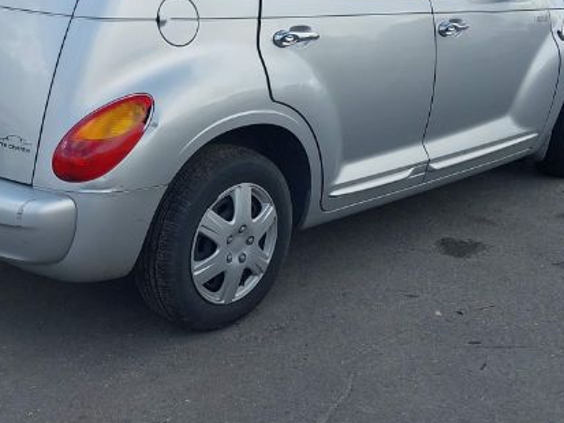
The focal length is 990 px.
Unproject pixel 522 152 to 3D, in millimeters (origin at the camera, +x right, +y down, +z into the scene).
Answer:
(1331, -331, 5695)

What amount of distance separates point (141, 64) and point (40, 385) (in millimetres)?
1206

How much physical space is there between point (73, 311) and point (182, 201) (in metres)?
0.84

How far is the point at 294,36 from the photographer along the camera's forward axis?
3.94 m

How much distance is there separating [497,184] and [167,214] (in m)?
3.12

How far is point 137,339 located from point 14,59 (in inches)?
47.8

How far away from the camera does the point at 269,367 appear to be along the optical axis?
3737 mm

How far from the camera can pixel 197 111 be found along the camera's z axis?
3.53 meters

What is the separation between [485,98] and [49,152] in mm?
2643

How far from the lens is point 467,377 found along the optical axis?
375cm

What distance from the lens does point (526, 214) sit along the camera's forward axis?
564 cm

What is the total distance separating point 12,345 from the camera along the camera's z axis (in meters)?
3.77

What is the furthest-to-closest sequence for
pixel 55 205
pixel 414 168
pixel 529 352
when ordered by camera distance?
pixel 414 168 > pixel 529 352 > pixel 55 205

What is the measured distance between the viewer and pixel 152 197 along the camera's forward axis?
350 cm

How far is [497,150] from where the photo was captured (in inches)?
211

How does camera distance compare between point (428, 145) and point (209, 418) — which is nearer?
point (209, 418)

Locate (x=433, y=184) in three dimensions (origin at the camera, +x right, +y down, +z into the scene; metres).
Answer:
(0.74, -0.13, 4.99)

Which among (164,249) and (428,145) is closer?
(164,249)

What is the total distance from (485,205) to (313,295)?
5.76ft

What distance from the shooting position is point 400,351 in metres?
3.94

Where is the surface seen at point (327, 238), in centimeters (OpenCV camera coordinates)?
(23, 14, 515)

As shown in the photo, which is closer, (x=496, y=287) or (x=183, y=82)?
(x=183, y=82)

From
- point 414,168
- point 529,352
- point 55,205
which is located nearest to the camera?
point 55,205
